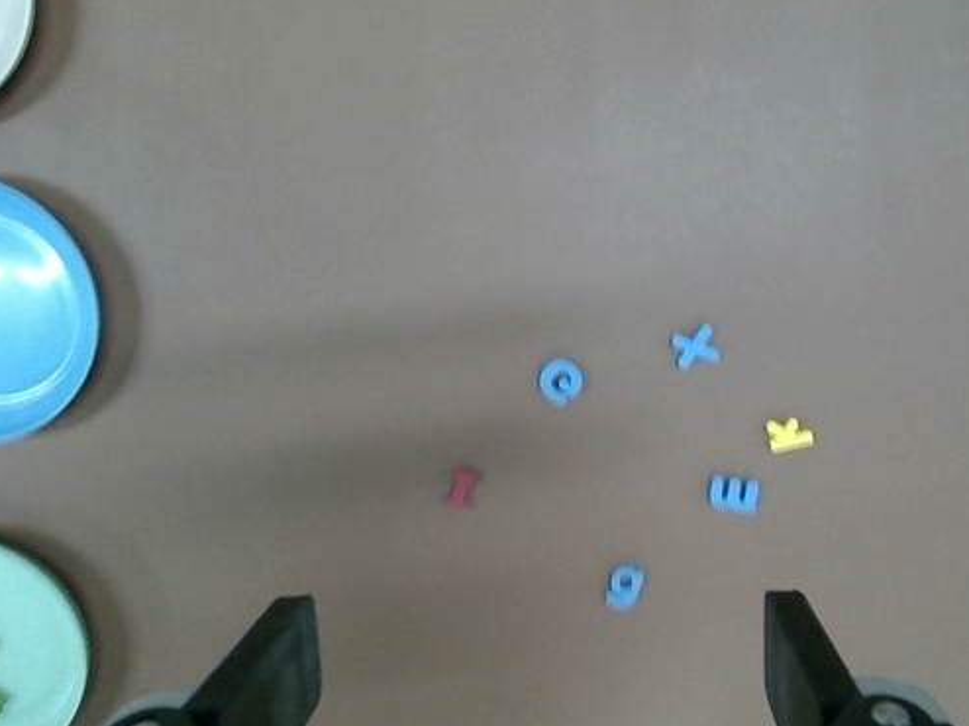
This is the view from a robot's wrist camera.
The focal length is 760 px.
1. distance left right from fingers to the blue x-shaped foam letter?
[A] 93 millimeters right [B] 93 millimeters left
A
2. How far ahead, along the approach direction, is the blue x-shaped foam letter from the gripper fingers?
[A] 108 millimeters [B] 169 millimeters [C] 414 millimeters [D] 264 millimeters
C
